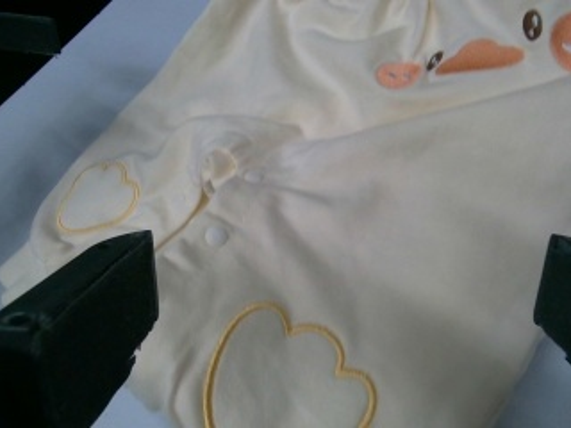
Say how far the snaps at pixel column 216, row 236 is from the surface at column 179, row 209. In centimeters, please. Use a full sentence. distance from the snaps at pixel column 216, row 236 to the surface at column 179, row 209 is roughly 7.4 cm
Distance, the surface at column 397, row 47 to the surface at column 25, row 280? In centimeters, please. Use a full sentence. Between the surface at column 397, row 47 and the surface at column 25, row 280, the distance is 28.8 cm.
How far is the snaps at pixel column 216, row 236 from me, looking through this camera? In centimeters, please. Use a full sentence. The snaps at pixel column 216, row 236 sits 17.5 cm from the camera.
